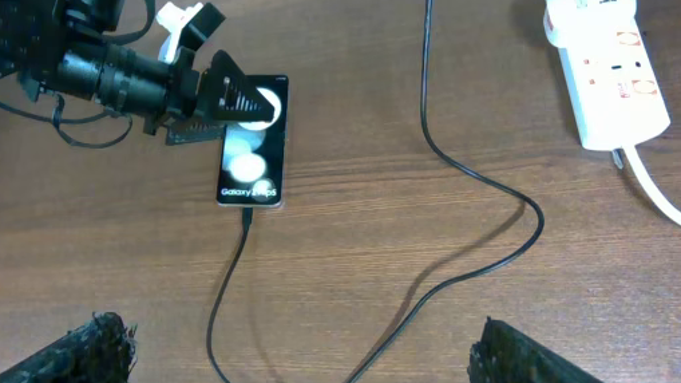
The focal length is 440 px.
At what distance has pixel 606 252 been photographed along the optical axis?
39.1 cm

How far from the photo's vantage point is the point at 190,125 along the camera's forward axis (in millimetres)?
385

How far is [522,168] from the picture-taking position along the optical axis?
43.1 centimetres

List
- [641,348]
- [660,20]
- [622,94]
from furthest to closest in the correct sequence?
[660,20]
[622,94]
[641,348]

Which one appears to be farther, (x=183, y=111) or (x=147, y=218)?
(x=147, y=218)

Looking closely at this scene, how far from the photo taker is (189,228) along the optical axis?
1.561 ft

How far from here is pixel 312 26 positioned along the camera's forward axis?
550 mm

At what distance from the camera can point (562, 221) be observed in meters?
0.407

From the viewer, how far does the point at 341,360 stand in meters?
0.398

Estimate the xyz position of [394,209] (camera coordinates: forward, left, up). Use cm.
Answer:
(44.0, -5.2, -1.8)

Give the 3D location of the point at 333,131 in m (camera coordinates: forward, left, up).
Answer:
(0.486, 0.008, 0.067)

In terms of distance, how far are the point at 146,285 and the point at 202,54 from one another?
31.1cm

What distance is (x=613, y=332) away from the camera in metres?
0.369

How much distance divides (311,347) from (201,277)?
138 mm

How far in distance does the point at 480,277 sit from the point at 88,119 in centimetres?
52.9

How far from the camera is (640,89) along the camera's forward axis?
1.346 feet

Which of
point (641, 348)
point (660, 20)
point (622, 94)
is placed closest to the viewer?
point (641, 348)

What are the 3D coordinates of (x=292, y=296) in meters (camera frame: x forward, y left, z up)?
(0.427, 0.048, -0.103)

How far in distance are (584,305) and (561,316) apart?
2.1 centimetres

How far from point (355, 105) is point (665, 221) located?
306 millimetres

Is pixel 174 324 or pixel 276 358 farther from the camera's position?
pixel 174 324

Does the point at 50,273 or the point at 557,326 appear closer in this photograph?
the point at 557,326

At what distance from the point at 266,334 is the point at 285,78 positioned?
0.956ft
